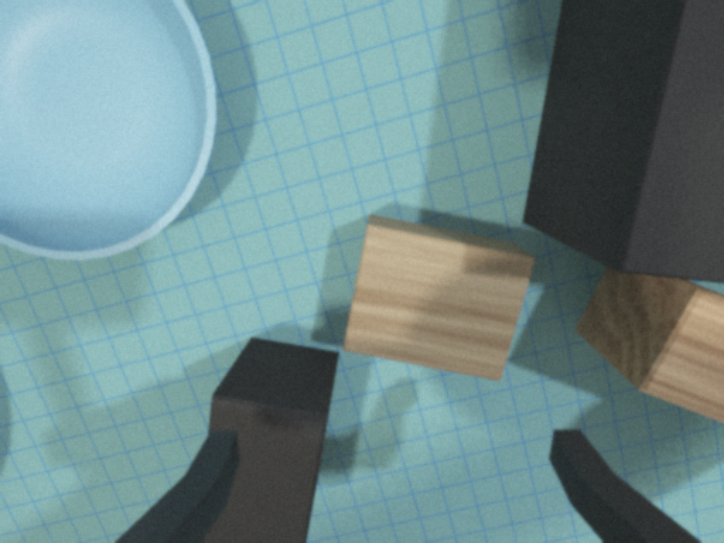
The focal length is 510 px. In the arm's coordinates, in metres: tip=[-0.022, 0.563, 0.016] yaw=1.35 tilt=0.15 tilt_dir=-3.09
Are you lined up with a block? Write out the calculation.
Block: at (437, 297)
Spot straight below the gripper: (389, 342)
Offset right in the picture ≈ 0.016 m
Offset up in the picture ≈ 0.029 m
Picture right, in the arm's axes = (cos(yaw), sin(yaw)) = (cos(1.35), sin(1.35)) = (0.219, 0.976)
Picture up, in the arm's axes = (-sin(yaw), cos(yaw)) = (-0.976, 0.219)
Move = offset right × picture right + offset up × picture up = 0.016 × (0.219, 0.976) + 0.029 × (-0.976, 0.219) = (-0.025, 0.022) m
New position = tip + move = (-0.022, 0.563) + (-0.025, 0.022) = (-0.047, 0.585) m
Distance to move = √((-0.025)² + 0.022²) = 0.033 m
Lined up (within 0.02 m)? 0.033 ≥ 0.02, so no
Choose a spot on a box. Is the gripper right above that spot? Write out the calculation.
Box: at (635, 137)
Spot straight below the gripper: (389, 342)
Offset right in the picture ≈ 0.056 m
Offset up in the picture ≈ 0.084 m
Picture right, in the arm's axes = (cos(yaw), sin(yaw)) = (cos(1.35), sin(1.35)) = (0.219, 0.976)
Picture up, in the arm's axes = (-sin(yaw), cos(yaw)) = (-0.976, 0.219)
Move = offset right × picture right + offset up × picture up = 0.056 × (0.219, 0.976) + 0.084 × (-0.976, 0.219) = (-0.070, 0.073) m
New position = tip + move = (-0.022, 0.563) + (-0.070, 0.073) = (-0.092, 0.636) m
Distance to move = √((-0.070)² + 0.073²) = 0.101 m
Lined up (within 0.02 m)? 0.101 ≥ 0.02, so no
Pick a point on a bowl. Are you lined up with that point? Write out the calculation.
Bowl: at (99, 122)
Spot straight below the gripper: (389, 342)
Offset right in the picture ≈ -0.114 m
Offset up in the picture ≈ 0.090 m
Picture right, in the arm's axes = (cos(yaw), sin(yaw)) = (cos(1.35), sin(1.35)) = (0.219, 0.976)
Picture up, in the arm's axes = (-sin(yaw), cos(yaw)) = (-0.976, 0.219)
Move = offset right × picture right + offset up × picture up = -0.114 × (0.219, 0.976) + 0.090 × (-0.976, 0.219) = (-0.113, -0.092) m
New position = tip + move = (-0.022, 0.563) + (-0.113, -0.092) = (-0.135, 0.471) m
Distance to move = √((-0.113)² + (-0.092)²) = 0.146 m
Lined up (within 0.02 m)? 0.146 ≥ 0.02, so no
